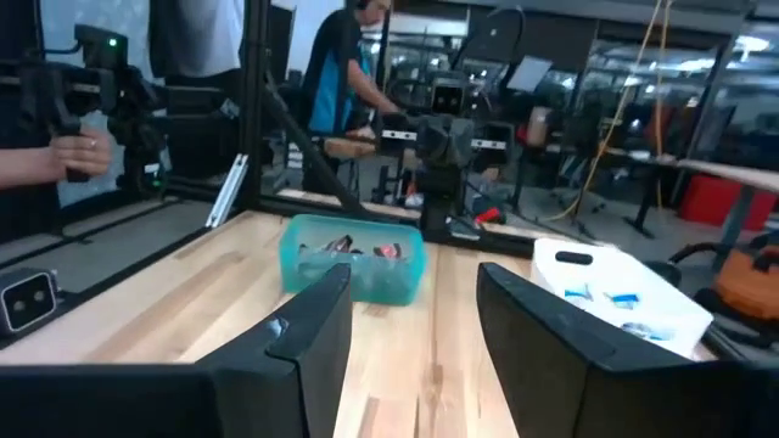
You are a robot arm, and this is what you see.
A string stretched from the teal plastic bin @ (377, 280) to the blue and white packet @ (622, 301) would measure 33 cm.
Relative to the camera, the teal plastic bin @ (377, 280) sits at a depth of 48 cm.
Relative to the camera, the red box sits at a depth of 415 cm.
